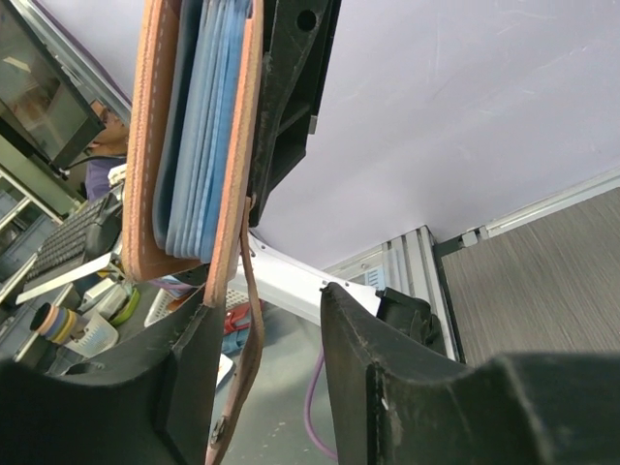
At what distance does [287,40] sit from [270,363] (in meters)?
0.690

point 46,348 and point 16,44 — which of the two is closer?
point 16,44

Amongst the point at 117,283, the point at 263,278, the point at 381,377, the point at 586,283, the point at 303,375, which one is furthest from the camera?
the point at 117,283

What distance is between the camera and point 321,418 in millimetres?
614

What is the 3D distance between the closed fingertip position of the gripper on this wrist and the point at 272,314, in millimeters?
741

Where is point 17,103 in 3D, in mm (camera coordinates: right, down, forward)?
(-476, -212, 646)

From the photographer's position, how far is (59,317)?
315.9cm

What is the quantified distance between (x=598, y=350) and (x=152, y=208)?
1.758 ft

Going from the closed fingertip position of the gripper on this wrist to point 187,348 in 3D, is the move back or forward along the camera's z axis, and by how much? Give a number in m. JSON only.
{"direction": "back", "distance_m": 0.064}

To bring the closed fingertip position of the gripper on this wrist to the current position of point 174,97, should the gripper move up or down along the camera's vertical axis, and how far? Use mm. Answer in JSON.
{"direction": "up", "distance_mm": 46}

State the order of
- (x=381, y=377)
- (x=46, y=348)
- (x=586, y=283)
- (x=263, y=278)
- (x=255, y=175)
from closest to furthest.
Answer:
(x=381, y=377) → (x=255, y=175) → (x=263, y=278) → (x=586, y=283) → (x=46, y=348)

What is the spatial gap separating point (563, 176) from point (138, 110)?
2.531 ft

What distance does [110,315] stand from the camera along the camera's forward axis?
357.5 centimetres

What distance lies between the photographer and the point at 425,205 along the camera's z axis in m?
0.764

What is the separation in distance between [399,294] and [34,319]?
370.1 cm

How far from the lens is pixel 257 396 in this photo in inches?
28.52

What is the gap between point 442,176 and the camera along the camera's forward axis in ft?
2.380

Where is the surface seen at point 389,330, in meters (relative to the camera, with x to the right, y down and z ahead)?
(0.018, 0.022, 0.096)

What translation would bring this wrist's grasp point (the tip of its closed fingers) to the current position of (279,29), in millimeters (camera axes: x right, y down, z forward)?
(3, -95, 7)

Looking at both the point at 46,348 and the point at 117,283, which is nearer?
the point at 46,348

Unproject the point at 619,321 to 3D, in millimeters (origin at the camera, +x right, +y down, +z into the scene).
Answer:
(337, 97, 479)

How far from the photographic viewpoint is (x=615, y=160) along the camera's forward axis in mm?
681

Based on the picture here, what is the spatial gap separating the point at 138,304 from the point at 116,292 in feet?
0.731

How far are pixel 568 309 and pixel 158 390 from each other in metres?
0.568

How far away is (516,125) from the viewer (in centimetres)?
65.9

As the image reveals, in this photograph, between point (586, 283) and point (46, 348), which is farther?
point (46, 348)

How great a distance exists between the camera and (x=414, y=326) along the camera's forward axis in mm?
482
